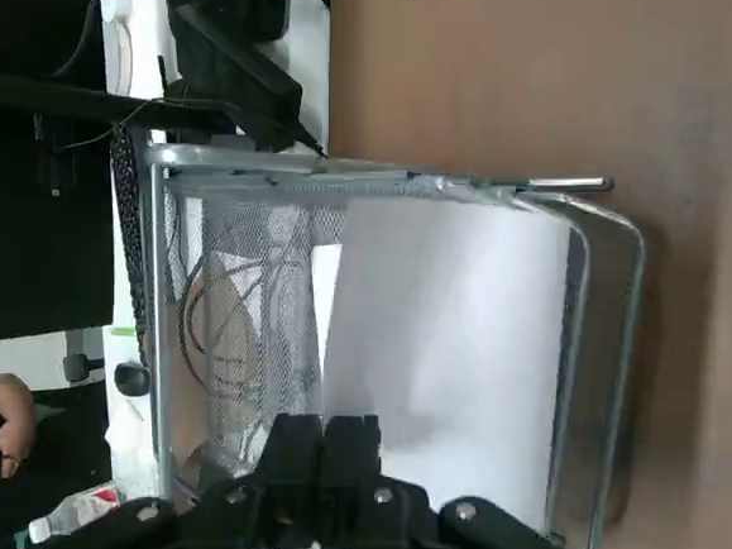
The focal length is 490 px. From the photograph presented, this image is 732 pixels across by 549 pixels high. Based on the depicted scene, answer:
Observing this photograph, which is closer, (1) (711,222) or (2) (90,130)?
(1) (711,222)

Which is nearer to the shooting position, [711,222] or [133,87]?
[711,222]

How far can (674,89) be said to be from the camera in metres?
0.32

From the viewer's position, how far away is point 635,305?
0.31 metres

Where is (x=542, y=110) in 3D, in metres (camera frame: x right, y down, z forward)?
(0.135, -0.125, 0.379)

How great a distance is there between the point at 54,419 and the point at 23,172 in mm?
1131

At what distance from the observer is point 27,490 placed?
1.28m

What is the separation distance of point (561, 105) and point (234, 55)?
0.35 meters

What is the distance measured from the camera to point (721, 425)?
0.32 m

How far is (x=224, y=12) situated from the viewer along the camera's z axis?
1.812 ft

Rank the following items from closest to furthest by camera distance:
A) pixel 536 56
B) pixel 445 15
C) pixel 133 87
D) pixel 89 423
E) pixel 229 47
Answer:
pixel 536 56 < pixel 445 15 < pixel 229 47 < pixel 133 87 < pixel 89 423

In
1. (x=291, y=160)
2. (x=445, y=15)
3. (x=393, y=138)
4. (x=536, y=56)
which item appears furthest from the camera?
(x=393, y=138)

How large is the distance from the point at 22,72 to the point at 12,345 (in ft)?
8.80

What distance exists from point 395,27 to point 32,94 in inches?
14.73

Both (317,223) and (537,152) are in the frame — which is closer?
(317,223)

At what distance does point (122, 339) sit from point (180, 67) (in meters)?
0.59

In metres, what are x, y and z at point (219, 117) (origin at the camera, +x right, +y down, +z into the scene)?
(-0.189, -0.202, 0.630)

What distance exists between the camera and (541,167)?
0.38 meters

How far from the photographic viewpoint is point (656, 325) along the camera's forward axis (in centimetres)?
33.7

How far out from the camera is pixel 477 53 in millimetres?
412

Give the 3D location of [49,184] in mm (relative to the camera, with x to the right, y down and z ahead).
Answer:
(-385, -110, 588)

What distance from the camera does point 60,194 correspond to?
1.957ft

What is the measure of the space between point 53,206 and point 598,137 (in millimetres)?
600
